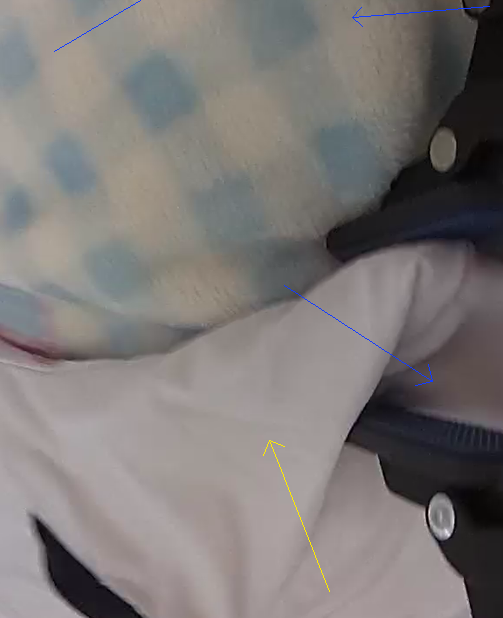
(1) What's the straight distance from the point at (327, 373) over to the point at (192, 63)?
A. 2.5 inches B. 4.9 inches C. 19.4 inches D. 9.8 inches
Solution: A. 2.5 inches
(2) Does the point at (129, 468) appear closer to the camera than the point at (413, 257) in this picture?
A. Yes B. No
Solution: B. No
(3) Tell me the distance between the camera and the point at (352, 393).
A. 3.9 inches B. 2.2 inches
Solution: A. 3.9 inches
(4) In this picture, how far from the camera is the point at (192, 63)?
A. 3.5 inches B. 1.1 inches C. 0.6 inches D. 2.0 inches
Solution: A. 3.5 inches
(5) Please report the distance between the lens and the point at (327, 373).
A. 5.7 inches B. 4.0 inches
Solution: B. 4.0 inches
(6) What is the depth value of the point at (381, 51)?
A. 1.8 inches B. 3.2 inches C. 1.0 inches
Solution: B. 3.2 inches
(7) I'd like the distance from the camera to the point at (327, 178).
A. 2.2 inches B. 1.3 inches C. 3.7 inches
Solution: C. 3.7 inches
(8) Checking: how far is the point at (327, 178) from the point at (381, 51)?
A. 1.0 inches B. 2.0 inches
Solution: A. 1.0 inches
